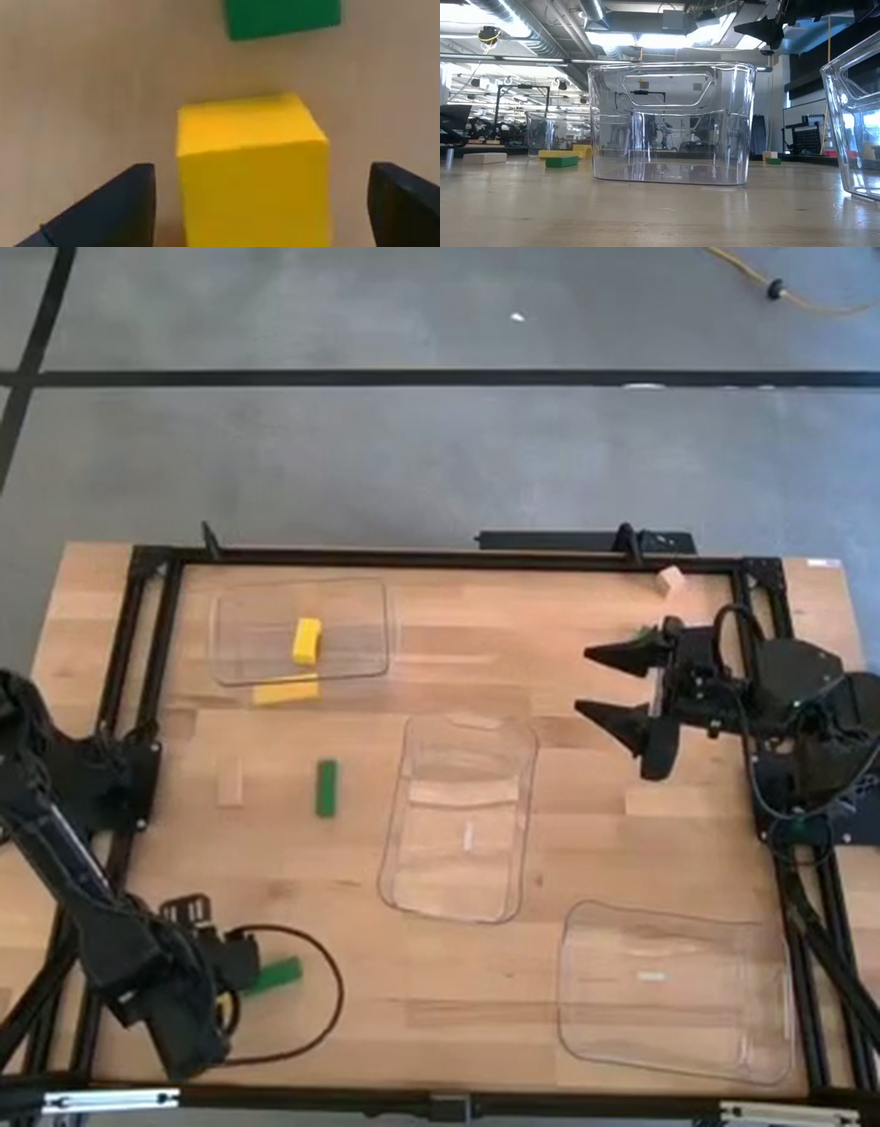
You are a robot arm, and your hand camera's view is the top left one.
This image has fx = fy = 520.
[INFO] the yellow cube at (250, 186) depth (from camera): 94mm
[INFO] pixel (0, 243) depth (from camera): 123mm
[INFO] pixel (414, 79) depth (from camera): 127mm
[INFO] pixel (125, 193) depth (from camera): 88mm
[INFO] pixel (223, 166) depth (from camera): 92mm
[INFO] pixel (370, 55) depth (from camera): 122mm
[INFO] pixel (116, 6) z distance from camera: 110mm
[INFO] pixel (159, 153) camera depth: 121mm
